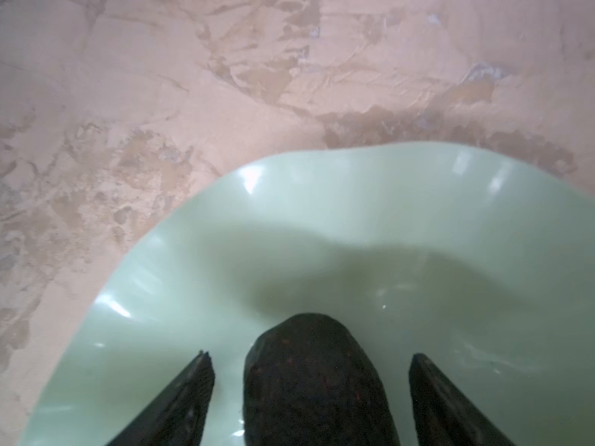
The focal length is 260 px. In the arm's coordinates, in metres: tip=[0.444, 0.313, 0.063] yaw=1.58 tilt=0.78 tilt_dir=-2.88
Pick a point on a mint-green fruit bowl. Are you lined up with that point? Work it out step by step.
Mint-green fruit bowl: pixel (466, 263)
Going straight down, the gripper lands at: (307, 372)
Gap right in the image ≈ 0.059 m
Gap up in the image ≈ 0.035 m
Image right, in the arm's axes = (cos(yaw), sin(yaw)) = (cos(1.58), sin(1.58)) = (-0.009, 1.000)
Image up, in the arm's axes = (-sin(yaw), cos(yaw)) = (-1.000, -0.009)
Move = gap right × image right + gap up × image up = 0.059 × (-0.009, 1.000) + 0.035 × (-1.000, -0.009) = (-0.036, 0.059) m
New position = tip + move = (0.444, 0.313) + (-0.036, 0.059) = (0.408, 0.372) m
Distance to move = √((-0.036)² + 0.059²) = 0.069 m
Lined up (within 0.02 m)? 0.069 ≥ 0.02, so no
